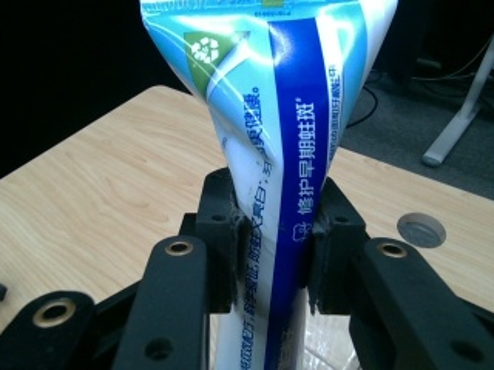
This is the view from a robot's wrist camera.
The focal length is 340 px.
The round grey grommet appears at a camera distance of 378 mm.
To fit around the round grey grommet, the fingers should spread 49 mm.
